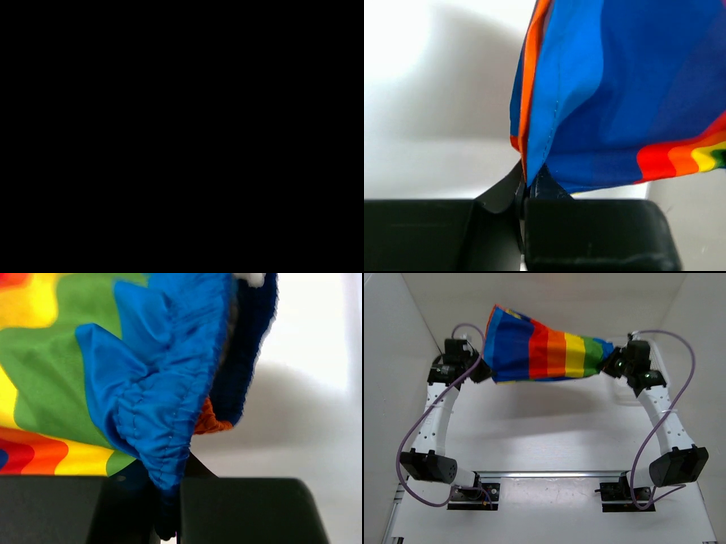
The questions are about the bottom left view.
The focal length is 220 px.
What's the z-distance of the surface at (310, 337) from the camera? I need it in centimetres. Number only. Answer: 35.9
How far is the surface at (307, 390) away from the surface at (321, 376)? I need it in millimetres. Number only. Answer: 29
